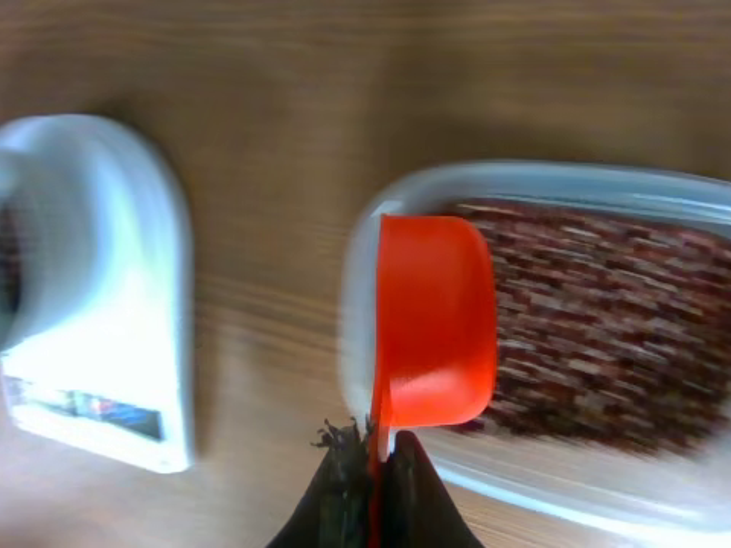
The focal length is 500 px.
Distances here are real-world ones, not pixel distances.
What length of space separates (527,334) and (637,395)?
5.1 cm

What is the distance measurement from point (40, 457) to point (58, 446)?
27 millimetres

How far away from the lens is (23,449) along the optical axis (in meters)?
0.407

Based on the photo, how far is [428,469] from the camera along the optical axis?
7.5 cm

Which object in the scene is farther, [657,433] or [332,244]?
[332,244]

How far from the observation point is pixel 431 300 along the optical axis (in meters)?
0.107

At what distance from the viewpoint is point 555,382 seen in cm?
19.6

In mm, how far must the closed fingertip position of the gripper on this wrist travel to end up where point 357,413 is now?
188

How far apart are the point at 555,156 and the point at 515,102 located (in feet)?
0.102

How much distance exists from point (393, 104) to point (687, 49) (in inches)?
5.11

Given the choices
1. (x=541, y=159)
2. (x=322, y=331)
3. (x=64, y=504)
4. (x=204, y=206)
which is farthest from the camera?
(x=64, y=504)

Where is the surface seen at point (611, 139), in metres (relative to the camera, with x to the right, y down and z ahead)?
(0.108, -0.059, 0.212)

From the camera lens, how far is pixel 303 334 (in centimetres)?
28.7

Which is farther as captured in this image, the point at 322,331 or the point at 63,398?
the point at 63,398

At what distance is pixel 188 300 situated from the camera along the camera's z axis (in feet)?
1.027

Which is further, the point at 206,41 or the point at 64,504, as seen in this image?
the point at 64,504

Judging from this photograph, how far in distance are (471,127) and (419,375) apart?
16.5 cm

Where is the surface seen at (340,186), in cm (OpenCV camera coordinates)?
(-1.3, -4.7, 26.6)

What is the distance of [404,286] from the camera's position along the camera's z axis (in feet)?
0.352

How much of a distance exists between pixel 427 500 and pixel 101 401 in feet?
1.079

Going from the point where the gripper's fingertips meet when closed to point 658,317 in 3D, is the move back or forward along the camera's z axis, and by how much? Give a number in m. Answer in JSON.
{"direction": "forward", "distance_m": 0.090}

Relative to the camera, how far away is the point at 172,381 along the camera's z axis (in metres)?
0.307

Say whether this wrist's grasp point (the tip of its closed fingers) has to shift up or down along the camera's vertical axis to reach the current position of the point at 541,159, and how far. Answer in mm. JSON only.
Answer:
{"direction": "up", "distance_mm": 88}

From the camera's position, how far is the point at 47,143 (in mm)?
292

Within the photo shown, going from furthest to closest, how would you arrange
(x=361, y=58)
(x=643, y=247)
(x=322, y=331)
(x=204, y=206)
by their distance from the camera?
(x=204, y=206) > (x=322, y=331) > (x=361, y=58) > (x=643, y=247)

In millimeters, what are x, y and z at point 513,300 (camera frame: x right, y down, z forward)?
(58, 10, 191)

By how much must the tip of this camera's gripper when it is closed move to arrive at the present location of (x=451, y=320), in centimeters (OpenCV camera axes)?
(1.5, -2.5, 1.1)
